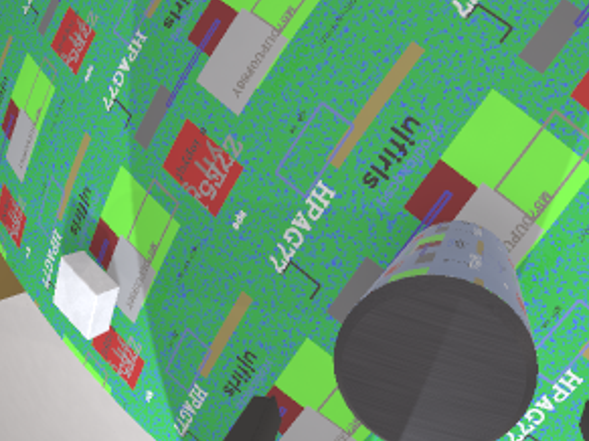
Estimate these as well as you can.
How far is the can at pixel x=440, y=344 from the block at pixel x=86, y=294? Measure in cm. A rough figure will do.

About 29 cm, straight-line.

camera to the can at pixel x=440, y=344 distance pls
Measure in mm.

Looks like 122 mm.

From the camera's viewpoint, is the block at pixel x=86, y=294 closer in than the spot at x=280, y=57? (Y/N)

N

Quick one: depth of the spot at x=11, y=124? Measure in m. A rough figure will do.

Around 0.39 m.

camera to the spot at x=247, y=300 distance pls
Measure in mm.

Around 293 mm.

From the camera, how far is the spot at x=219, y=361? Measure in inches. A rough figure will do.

Roughly 12 in from the viewpoint.

